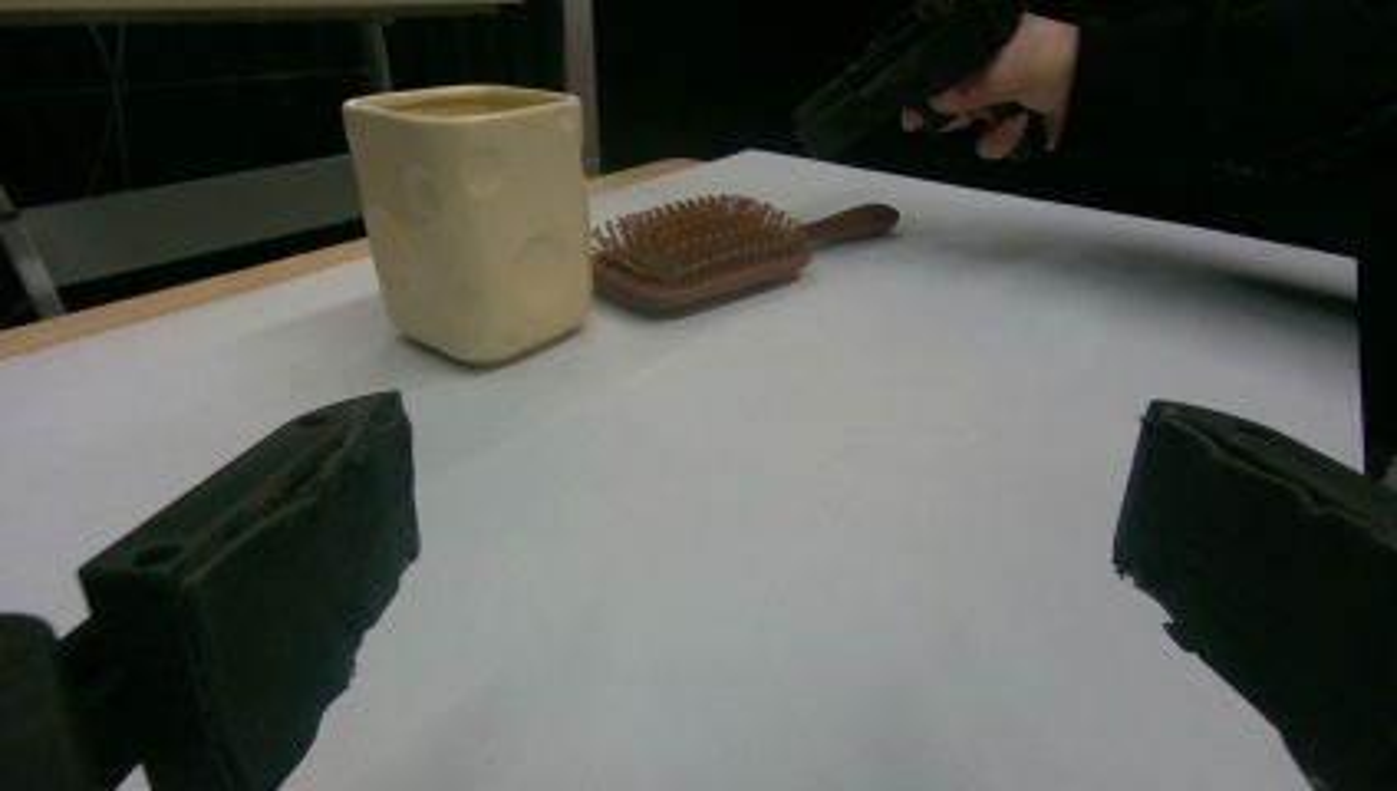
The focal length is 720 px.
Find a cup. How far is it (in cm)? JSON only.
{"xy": [462, 149], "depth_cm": 27.5}
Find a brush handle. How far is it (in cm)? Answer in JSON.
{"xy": [864, 222], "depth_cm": 48.9}
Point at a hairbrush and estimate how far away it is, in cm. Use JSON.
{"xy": [690, 252], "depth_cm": 38.9}
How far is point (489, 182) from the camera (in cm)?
28.7
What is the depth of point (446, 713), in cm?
17.6
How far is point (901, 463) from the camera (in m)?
0.272
